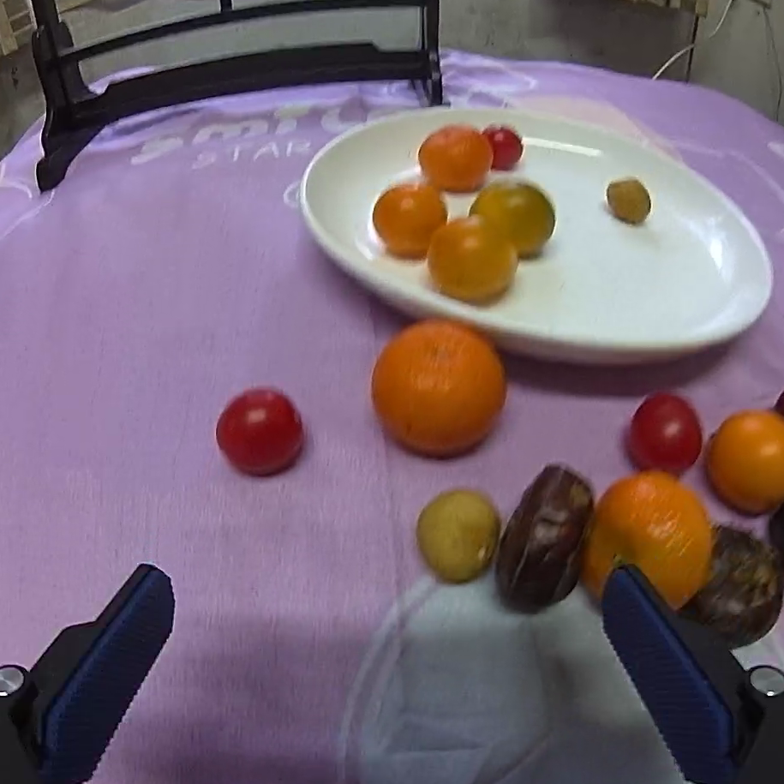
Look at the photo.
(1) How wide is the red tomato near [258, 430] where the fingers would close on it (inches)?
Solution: Around 1.1 inches, I'd say.
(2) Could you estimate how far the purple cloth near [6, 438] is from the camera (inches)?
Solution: Estimated at 7.6 inches.
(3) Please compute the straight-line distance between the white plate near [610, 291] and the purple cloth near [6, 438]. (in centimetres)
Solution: About 29.3 centimetres apart.
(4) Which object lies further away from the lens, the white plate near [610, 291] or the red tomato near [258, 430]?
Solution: the white plate
